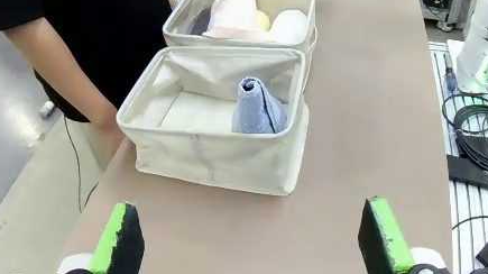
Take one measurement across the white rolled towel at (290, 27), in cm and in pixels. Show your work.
Real size ~ 8.0 cm
Edges: (270, 27), (307, 27)
Apparent size = 307 - 270 = 37 px
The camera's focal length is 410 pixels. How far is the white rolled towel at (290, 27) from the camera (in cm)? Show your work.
Distance from the camera = focal length * real size / apparent size = 410 * 8.0 / 37 = 88.6 cm
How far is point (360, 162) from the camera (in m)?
0.672
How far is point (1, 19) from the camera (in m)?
0.576
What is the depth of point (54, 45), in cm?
67.2
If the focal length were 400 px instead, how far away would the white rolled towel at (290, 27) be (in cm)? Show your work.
Distance from the camera = focal length * real size / apparent size = 400 * 8.0 / 37 = 86.5 cm
